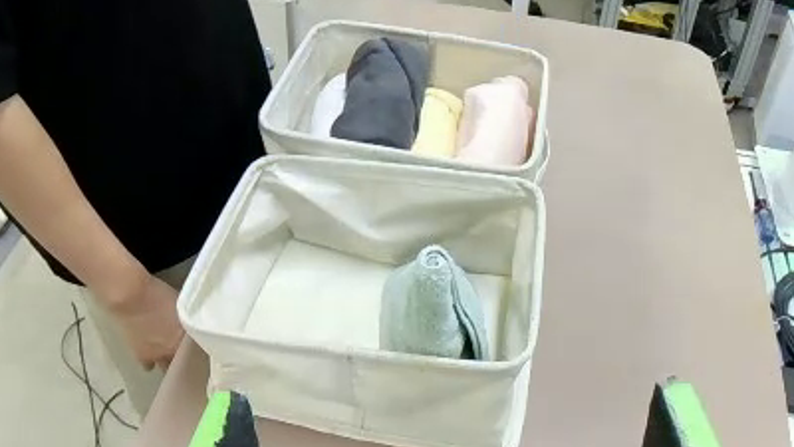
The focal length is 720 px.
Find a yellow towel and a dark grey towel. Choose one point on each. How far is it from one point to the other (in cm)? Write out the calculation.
Yellow towel: at (443, 108), depth ~ 83.0 cm
Dark grey towel: at (390, 68), depth ~ 77.0 cm
Gap across the image ~ 6.9 cm
Depth gap = 83.0 - 77.0 = 6.0 cm
Total distance = sqrt(gap across the image**2 + depth gap**2) = sqrt(6.9**2 + 6.0**2) = 9.1 cm
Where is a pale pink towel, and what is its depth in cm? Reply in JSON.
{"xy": [497, 124], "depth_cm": 76.7}
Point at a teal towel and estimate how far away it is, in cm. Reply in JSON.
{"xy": [433, 316], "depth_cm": 51.8}
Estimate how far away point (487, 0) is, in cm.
315.6
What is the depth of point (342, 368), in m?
0.52
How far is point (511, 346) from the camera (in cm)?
58.4
